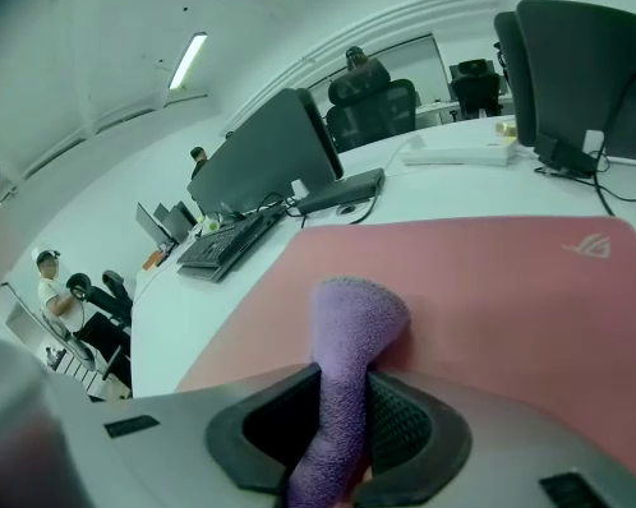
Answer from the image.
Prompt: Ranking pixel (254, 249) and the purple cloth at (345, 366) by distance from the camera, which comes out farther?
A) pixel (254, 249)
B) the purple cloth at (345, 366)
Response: A

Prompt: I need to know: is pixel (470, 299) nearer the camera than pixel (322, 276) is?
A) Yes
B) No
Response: A

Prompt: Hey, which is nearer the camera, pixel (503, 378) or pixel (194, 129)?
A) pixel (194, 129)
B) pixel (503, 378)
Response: B

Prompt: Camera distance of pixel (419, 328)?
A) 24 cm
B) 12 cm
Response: B

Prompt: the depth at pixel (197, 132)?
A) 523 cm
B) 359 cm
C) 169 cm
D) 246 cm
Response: B

